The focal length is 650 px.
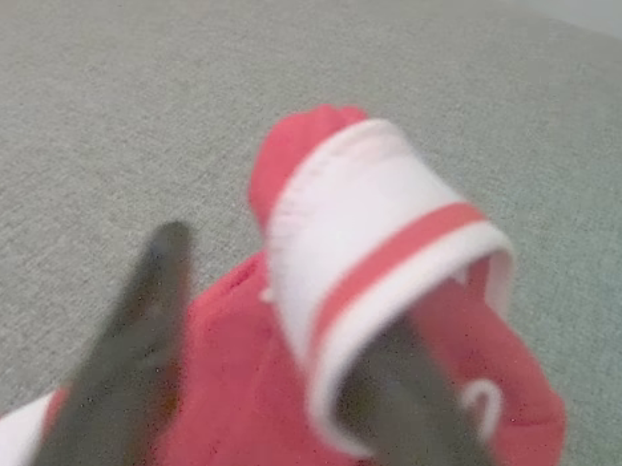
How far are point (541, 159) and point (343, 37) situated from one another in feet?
0.478

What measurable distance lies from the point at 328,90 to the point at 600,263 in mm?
156

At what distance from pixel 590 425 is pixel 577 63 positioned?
28.9cm

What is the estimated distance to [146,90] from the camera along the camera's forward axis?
1.045 ft

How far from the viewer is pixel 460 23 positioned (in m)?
0.456

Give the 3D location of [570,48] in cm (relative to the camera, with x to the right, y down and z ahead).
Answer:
(17.8, -12.8, 45.4)

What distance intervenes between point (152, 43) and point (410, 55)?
0.158m

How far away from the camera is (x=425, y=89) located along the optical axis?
1.212ft

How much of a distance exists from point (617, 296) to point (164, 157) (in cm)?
19.4

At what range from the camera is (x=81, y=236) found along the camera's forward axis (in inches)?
9.00

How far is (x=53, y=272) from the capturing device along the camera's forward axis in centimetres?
21.3

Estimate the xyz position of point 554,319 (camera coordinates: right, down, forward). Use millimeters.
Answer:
(90, 32, 252)

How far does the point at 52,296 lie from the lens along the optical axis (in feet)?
0.673

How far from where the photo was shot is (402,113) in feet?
1.128

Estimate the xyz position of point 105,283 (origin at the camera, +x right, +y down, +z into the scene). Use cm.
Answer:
(-6.9, 1.7, 21.4)

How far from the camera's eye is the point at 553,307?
0.257 m

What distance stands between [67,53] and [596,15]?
2.061ft

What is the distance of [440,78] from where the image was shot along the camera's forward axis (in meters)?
0.383
